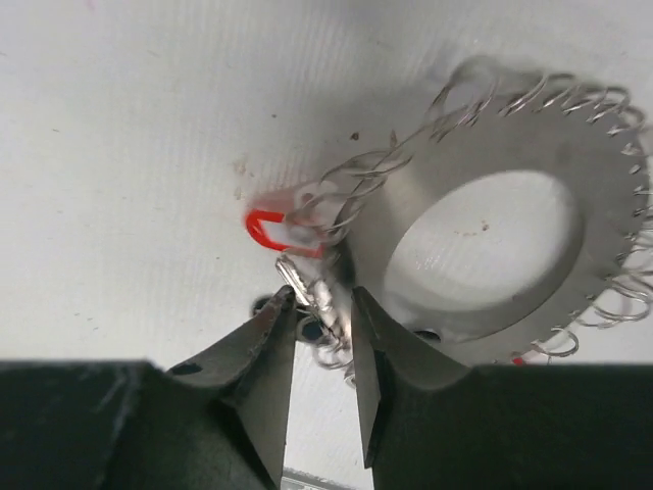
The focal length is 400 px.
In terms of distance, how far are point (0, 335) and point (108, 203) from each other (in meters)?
0.132

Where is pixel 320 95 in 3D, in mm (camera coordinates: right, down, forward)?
(-3, -62, 162)

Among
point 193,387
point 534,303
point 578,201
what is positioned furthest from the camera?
point 534,303

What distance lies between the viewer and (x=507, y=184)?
172 mm

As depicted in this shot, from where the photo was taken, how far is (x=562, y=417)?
0.103ft

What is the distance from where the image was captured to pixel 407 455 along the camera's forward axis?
62 millimetres

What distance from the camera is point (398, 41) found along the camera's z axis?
15.1cm

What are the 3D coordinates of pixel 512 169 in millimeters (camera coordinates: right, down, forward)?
(78, -33, 168)

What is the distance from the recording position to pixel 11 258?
0.216m

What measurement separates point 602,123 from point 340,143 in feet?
0.343

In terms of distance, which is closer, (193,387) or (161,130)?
(193,387)

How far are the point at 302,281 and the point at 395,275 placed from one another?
46mm

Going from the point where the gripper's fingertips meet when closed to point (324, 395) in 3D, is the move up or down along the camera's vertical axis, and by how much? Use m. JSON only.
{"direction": "down", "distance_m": 0.073}

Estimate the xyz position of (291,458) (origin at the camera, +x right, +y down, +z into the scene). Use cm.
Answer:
(-2.5, 14.6, 27.3)

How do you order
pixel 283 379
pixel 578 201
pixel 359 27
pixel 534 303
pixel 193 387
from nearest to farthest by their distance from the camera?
1. pixel 193 387
2. pixel 283 379
3. pixel 359 27
4. pixel 578 201
5. pixel 534 303

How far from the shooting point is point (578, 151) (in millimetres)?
161

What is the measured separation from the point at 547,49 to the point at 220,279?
0.177 metres

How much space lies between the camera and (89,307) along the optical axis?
227 mm

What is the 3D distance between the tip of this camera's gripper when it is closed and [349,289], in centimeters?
4.7

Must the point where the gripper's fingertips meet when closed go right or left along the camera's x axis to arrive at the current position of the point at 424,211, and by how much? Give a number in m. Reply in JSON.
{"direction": "right", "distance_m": 0.046}

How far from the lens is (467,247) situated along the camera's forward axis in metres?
0.187

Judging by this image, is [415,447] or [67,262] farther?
[67,262]

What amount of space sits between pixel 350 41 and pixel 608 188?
124mm

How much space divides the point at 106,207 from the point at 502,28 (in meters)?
0.192

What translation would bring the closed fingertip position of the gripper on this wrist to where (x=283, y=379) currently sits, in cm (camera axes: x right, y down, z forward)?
(-1.0, 1.6, -4.7)

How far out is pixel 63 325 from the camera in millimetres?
235
